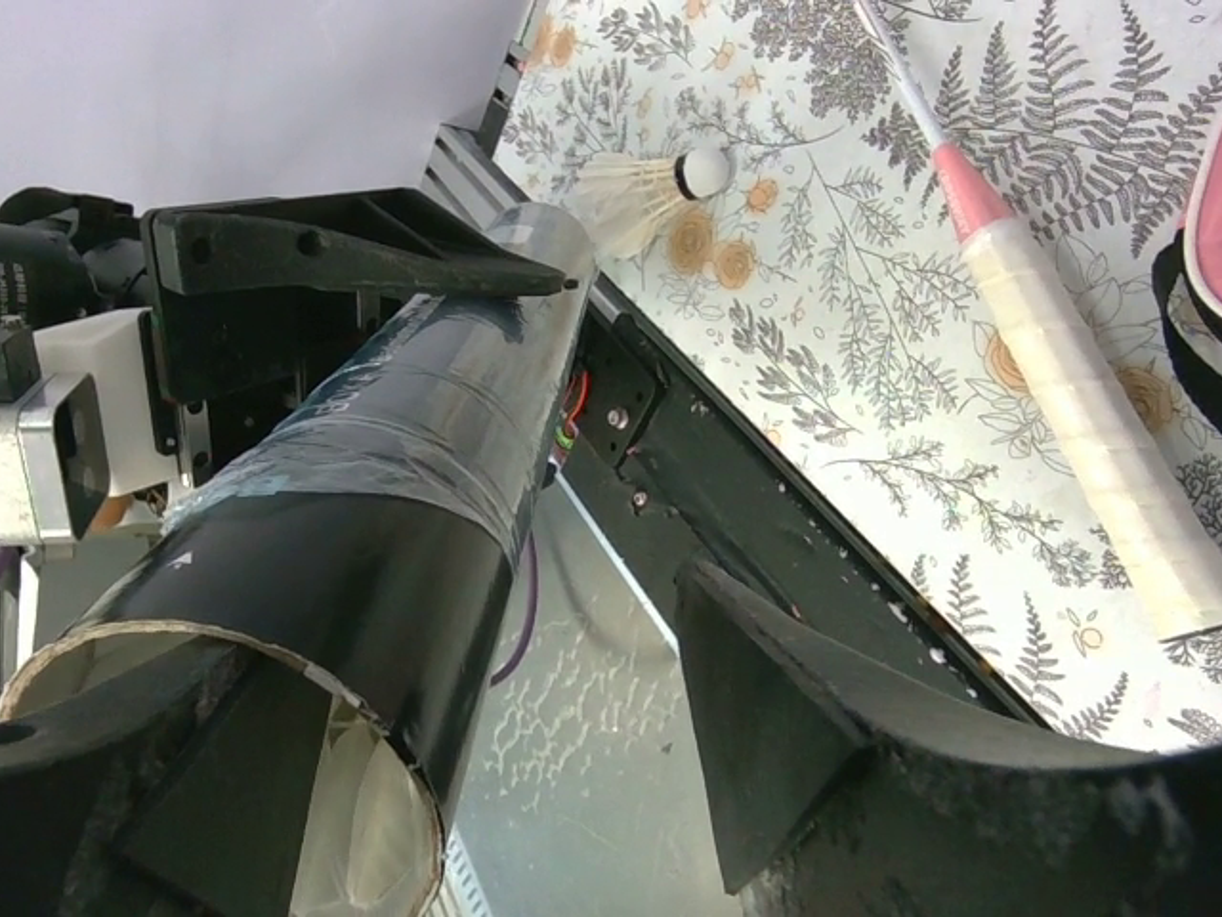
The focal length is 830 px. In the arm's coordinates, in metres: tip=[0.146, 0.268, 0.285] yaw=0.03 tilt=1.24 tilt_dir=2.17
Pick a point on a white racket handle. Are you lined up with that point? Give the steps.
White racket handle: at (1192, 593)
Where the gripper would land if it went straight down: (507, 569)
Offset right in the picture ≈ 0.016 m
Offset up in the picture ≈ -0.018 m
Picture right, in the arm's axes = (cos(yaw), sin(yaw)) = (cos(0.03), sin(0.03)) = (1.000, 0.030)
Picture up, in the arm's axes = (-sin(yaw), cos(yaw)) = (-0.030, 1.000)
Move = offset right · picture right + offset up · picture up = 0.016 · (1.000, 0.030) + (-0.018) · (-0.030, 1.000) = (0.017, -0.018) m
New position = tip + move = (0.146, 0.268) + (0.017, -0.018) = (0.163, 0.250) m
Distance to move = √(0.017² + (-0.018)²) = 0.025 m
Lined up (within 0.02 m)? 0.025 ≥ 0.02, so no
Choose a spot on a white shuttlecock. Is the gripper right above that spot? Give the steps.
White shuttlecock: at (631, 195)
Where the gripper would land if it went straight down: (507, 569)
Offset right in the picture ≈ -0.237 m, ignoring height (the point only appears right of the landing spot because of the viewpoint)
Offset up in the picture ≈ 0.193 m
Picture right, in the arm's axes = (cos(yaw), sin(yaw)) = (cos(0.03), sin(0.03)) = (1.000, 0.030)
Picture up, in the arm's axes = (-sin(yaw), cos(yaw)) = (-0.030, 1.000)
Move = offset right · picture right + offset up · picture up = -0.237 · (1.000, 0.030) + 0.193 · (-0.030, 1.000) = (-0.243, 0.186) m
New position = tip + move = (0.146, 0.268) + (-0.243, 0.186) = (-0.097, 0.454) m
Distance to move = √((-0.243)² + 0.186²) = 0.306 m
Lined up (within 0.02 m)? 0.306 ≥ 0.02, so no
